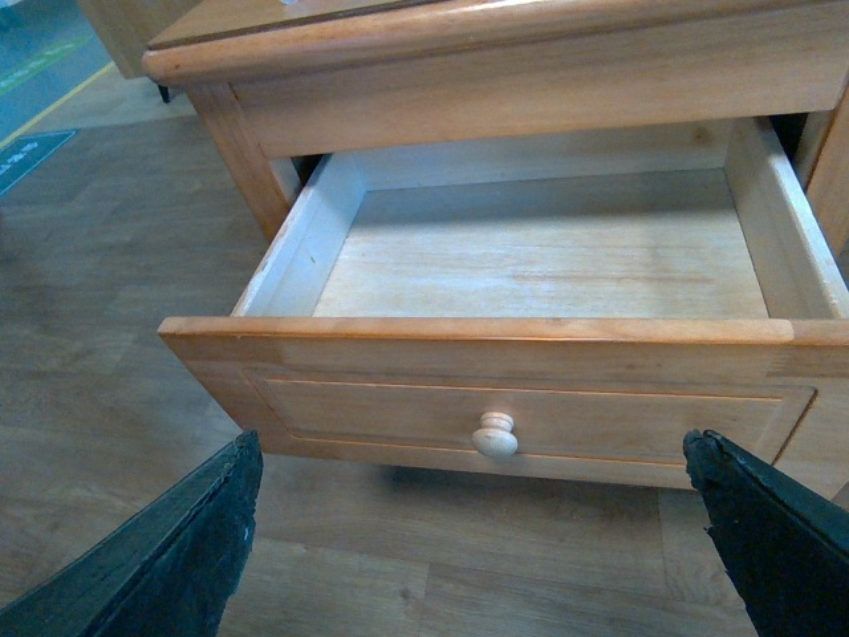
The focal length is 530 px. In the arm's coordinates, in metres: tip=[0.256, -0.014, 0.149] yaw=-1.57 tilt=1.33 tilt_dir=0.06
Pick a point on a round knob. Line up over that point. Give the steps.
Round knob: at (494, 438)
Going straight down, the gripper lands: below the image
Offset right in the image ≈ -0.006 m
Offset up in the image ≈ 0.103 m
Image right, in the arm's axes = (cos(yaw), sin(yaw)) = (cos(-1.57), sin(-1.57)) = (0.001, -1.000)
Image up, in the arm's axes = (-sin(yaw), cos(yaw)) = (1.000, 0.001)
Move = offset right × image right + offset up × image up = -0.006 × (0.001, -1.000) + 0.103 × (1.000, 0.001) = (0.103, 0.006) m
Goal = tip + move = (0.256, -0.014) + (0.103, 0.006) = (0.359, -0.008) m
Length of the move = √(0.103² + 0.006²) = 0.103 m
Lined up before the move (within 0.02 m)? 0.103 ≥ 0.02, so no
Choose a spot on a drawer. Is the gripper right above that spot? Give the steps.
Drawer: at (624, 291)
Going straight down, the gripper lands: below the image
Offset right in the image ≈ 0.097 m
Offset up in the image ≈ 0.238 m
Image right, in the arm's axes = (cos(yaw), sin(yaw)) = (cos(-1.57), sin(-1.57)) = (0.001, -1.000)
Image up, in the arm's axes = (-sin(yaw), cos(yaw)) = (1.000, 0.001)
Move = offset right × image right + offset up × image up = 0.097 × (0.001, -1.000) + 0.238 × (1.000, 0.001) = (0.238, -0.097) m
Goal = tip + move = (0.256, -0.014) + (0.238, -0.097) = (0.494, -0.111) m
Length of the move = √(0.238² + (-0.097)²) = 0.257 m
Lined up (within 0.02 m)? 0.257 ≥ 0.02, so no
